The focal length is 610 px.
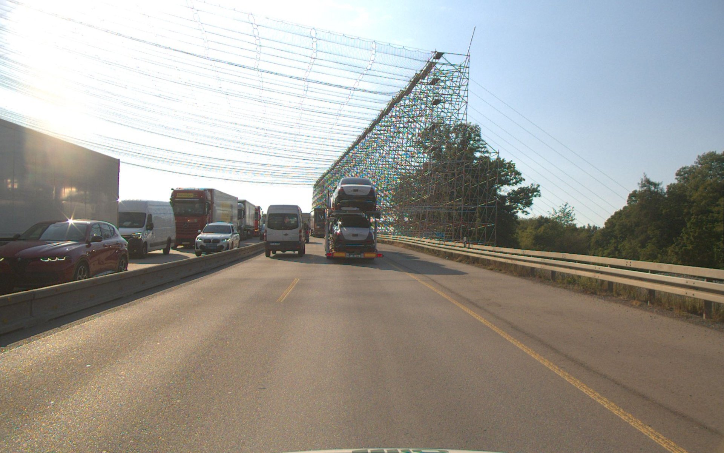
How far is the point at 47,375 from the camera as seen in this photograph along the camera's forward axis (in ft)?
20.3

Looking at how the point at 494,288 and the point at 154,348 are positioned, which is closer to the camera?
the point at 154,348

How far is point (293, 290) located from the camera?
595 inches

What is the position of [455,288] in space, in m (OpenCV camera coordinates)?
(2.30, 1.63, 15.96)

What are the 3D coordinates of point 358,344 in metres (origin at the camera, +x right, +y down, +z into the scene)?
(-0.13, 1.51, 7.99)

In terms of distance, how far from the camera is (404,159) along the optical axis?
7109 centimetres

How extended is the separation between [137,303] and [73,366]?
575 centimetres

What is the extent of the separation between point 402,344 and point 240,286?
8600 millimetres

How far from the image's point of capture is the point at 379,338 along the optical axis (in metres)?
8.65

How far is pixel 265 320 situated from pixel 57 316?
3.32 m

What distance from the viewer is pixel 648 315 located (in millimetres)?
11109

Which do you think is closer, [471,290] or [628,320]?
[628,320]

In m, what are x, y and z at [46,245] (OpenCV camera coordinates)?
(-7.09, 0.47, 13.45)

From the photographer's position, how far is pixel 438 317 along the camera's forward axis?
10.6 metres

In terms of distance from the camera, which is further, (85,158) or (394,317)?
(85,158)

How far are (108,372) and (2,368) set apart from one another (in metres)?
1.23

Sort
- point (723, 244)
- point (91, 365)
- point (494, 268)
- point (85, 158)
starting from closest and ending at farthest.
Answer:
point (91, 365), point (85, 158), point (494, 268), point (723, 244)

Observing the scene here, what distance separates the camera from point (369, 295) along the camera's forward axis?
45.8ft

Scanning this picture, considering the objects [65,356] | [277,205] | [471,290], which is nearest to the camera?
[65,356]

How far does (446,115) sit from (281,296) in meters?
47.6

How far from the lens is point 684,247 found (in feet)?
226

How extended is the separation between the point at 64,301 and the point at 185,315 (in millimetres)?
1993

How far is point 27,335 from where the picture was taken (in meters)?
8.43
